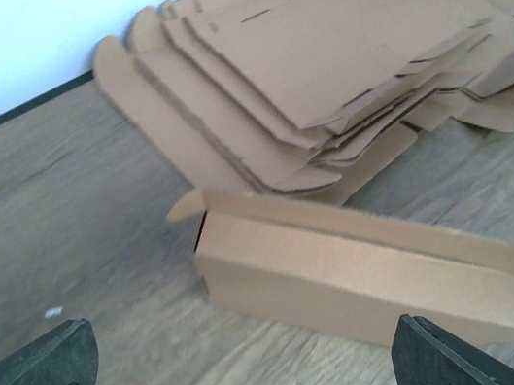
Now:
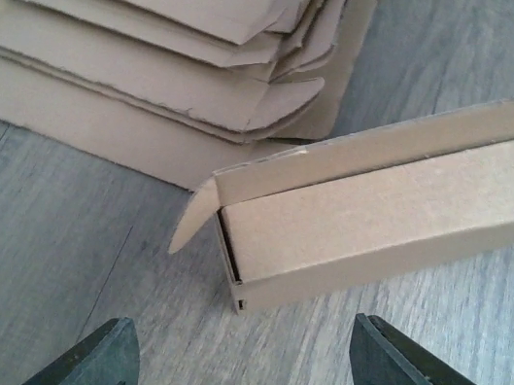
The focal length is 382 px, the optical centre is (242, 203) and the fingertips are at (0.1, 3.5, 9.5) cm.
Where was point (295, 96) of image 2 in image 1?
[316, 179]
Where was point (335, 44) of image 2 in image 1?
[361, 156]
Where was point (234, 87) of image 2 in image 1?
[280, 156]
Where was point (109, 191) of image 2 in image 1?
[165, 186]
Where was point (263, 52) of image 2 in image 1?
[312, 141]
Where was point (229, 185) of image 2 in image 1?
[212, 198]
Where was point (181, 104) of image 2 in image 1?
[239, 151]
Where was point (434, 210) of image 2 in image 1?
[323, 265]
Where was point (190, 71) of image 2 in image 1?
[257, 133]
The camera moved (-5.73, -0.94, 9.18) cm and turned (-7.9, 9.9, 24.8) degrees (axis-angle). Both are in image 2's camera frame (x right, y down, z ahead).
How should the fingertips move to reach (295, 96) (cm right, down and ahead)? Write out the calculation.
Match in image 1: (316, 179)
Lens distortion: small
Without the rotation = (316, 179) rotated by (7.9, -9.9, -24.8) degrees = (224, 112)
Shift in x = 224 − 295 = -71 px
Pixels from centre = 224 − 242 = -18 px
Depth = (focal length × move right − pixels from centre × move ahead) / shift = (382 × (-5.73) − (-18) × 9.18) / (-71) = (-2188.86 − (-165.24)) / (-71) = -2023.62 / (-71) = 28.5 cm
Right of the camera = (x − centre x) × depth / focal length = (295 − 242) × 28.5 / 382 = 4.0 cm
Down from the camera = (y − centre y) × depth / focal length = (96 − 203) × 28.5 / 382 = -8.0 cm
Offset = (right, down, depth) − fingertips = (4.0, -8.0, 28.5) − (0.1, 3.5, 9.5) = (3.9, -11.5, 19.0) cm
Between the fingers? no
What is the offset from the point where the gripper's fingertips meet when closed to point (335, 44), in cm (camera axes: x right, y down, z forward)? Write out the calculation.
Match in image 1: (361, 156)
Lens distortion: small
Without the rotation = (361, 156) rotated by (7.9, -9.9, -24.8) degrees = (255, 73)
Shift in x = 255 − 335 = -80 px
Pixels from centre = 255 − 242 = 13 px
Depth = (focal length × move right − pixels from centre × move ahead) / shift = (382 × (-5.73) − 13 × 9.18) / (-80) = (-2188.86 − 119.34) / (-80) = -2308.2 / (-80) = 28.9 cm
Right of the camera = (x − centre x) × depth / focal length = (335 − 242) × 28.9 / 382 = 7.0 cm
Down from the camera = (y − centre y) × depth / focal length = (44 − 203) × 28.9 / 382 = -12.0 cm
Offset = (right, down, depth) − fingertips = (7.0, -12.0, 28.9) − (0.1, 3.5, 9.5) = (6.9, -15.5, 19.4) cm
Between the fingers? no
